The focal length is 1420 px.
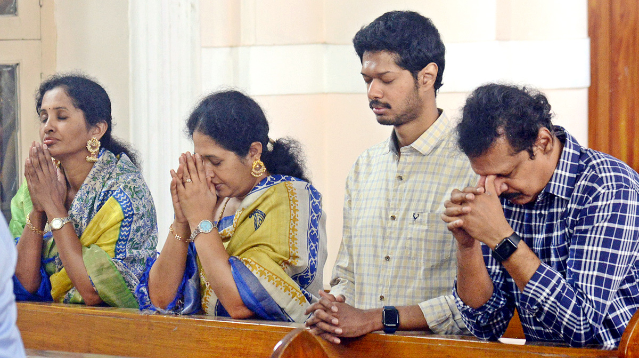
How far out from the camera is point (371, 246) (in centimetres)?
461

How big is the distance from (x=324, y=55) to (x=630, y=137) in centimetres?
193

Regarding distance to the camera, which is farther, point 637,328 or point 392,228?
point 392,228

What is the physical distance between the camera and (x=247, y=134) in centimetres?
479

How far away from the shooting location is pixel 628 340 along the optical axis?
122 inches

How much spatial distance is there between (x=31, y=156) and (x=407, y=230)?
163cm

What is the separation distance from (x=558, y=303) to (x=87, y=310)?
179 centimetres

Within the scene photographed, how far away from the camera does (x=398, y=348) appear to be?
12.5ft

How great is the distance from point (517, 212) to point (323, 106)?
174 inches

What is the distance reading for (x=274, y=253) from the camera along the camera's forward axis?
448cm

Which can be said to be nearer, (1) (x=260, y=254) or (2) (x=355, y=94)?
(1) (x=260, y=254)

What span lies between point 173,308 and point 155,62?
12.0 feet

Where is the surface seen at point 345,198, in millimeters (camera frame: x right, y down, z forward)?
(92, 67, 4930)

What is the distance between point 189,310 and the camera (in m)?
4.64

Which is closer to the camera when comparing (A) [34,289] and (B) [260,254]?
(B) [260,254]

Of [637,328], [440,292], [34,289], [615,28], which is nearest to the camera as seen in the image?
[637,328]

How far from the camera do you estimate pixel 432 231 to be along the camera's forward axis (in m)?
4.43

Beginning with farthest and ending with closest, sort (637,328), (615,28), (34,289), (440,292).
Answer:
(615,28) → (34,289) → (440,292) → (637,328)

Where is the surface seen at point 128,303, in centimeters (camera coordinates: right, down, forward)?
(-70, 46, 518)

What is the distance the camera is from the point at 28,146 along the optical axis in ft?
27.8

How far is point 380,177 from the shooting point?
15.5ft

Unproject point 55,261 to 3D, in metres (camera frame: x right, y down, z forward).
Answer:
(-1.02, 0.32, 5.47)

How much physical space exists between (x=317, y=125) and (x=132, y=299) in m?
3.27
